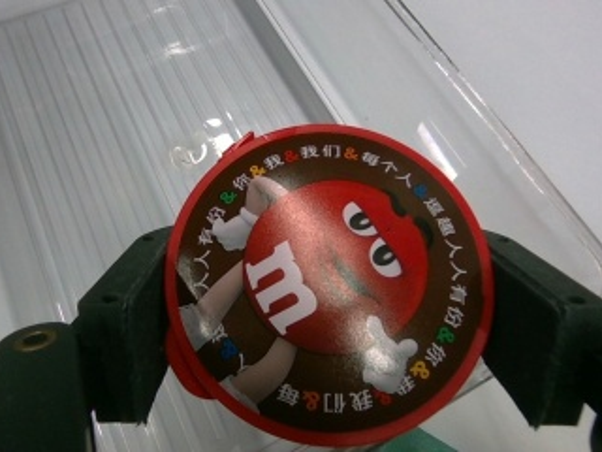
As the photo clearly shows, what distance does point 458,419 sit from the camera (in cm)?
15.9

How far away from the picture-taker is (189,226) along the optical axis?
7.5cm

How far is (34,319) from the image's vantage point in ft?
0.527

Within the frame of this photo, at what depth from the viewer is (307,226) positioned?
0.075 m

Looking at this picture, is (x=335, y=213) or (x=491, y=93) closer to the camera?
(x=335, y=213)

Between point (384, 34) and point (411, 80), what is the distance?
3.3 centimetres

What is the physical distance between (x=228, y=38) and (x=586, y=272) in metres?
0.209

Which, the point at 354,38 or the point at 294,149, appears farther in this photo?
the point at 354,38

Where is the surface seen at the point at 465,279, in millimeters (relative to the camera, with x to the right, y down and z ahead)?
(30, 10, 76)

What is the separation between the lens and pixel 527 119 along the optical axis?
0.214 metres

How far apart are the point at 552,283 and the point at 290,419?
0.165ft

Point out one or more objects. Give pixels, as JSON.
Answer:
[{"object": "clear tray", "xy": [119, 113]}]

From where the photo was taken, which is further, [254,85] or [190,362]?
[254,85]

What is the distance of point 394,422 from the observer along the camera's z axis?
70 mm

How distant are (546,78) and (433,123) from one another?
7.3 centimetres

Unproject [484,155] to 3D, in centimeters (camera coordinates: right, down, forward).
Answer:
(9.0, -3.5, 20.5)

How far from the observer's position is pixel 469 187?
19.7 centimetres

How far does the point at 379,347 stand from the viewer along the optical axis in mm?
73
